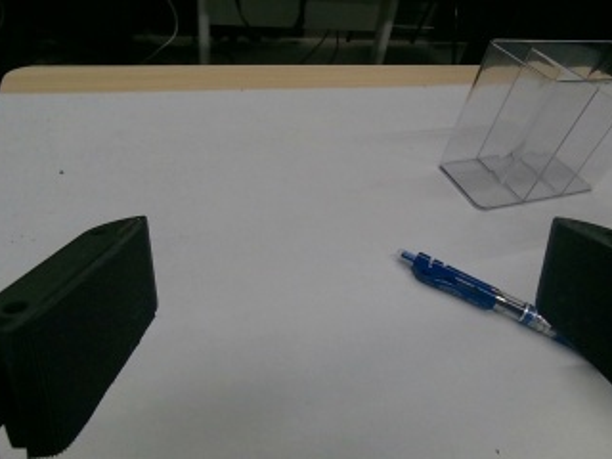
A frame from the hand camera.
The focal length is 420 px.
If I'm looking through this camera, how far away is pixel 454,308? 9.2 inches
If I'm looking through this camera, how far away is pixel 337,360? 7.9 inches
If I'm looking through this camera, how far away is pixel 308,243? 10.0 inches
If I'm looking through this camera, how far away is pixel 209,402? 7.0 inches
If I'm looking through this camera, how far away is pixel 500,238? 11.2 inches
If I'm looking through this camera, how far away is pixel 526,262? 10.6 inches
